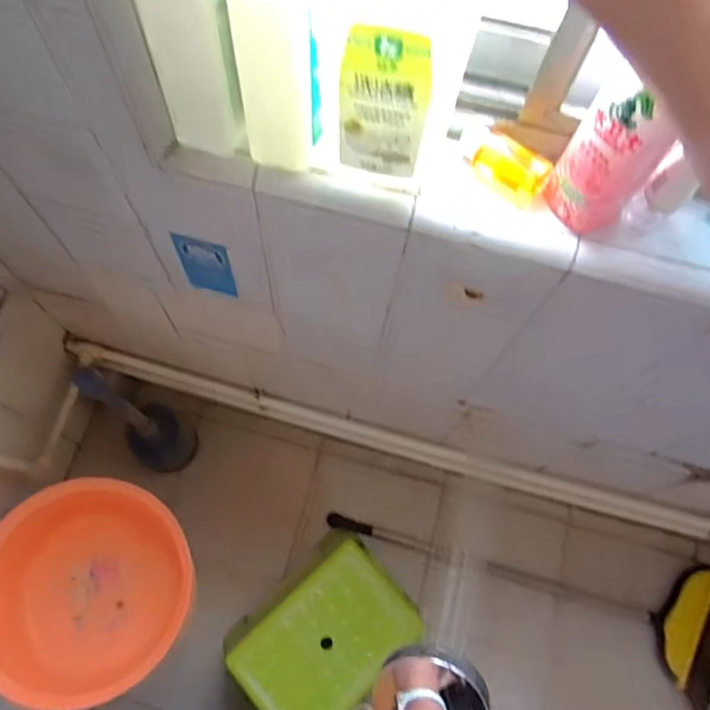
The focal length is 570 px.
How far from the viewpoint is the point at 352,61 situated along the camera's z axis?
0.388m

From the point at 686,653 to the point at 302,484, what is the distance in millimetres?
908

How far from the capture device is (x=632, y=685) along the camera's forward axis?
4.062 ft

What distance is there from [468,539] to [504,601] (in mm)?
158

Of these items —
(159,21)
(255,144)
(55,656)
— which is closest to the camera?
(159,21)

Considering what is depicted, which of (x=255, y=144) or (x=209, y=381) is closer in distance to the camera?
(x=255, y=144)

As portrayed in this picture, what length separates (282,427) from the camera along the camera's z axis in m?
1.328

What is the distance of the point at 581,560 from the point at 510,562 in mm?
155

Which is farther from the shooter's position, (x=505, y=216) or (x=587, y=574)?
(x=587, y=574)

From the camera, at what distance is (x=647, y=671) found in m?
1.244

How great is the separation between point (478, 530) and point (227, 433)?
0.622 metres

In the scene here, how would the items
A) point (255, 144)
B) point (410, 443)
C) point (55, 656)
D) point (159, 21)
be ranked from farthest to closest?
point (410, 443) → point (55, 656) → point (255, 144) → point (159, 21)

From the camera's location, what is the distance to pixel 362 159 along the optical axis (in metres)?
0.497

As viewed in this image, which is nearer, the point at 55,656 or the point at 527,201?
the point at 527,201

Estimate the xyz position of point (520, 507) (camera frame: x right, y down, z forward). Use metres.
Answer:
(0.379, 0.351, 1.311)

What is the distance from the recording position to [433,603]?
4.237 ft

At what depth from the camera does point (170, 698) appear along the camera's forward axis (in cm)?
108.6

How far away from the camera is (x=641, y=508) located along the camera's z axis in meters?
1.244

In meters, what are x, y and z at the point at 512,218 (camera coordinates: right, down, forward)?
(0.147, -0.128, 0.536)

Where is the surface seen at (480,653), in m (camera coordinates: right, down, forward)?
(0.280, 0.669, 1.275)

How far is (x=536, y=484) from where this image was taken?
1.312m

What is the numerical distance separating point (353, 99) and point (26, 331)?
830 mm

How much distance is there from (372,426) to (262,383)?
244 mm
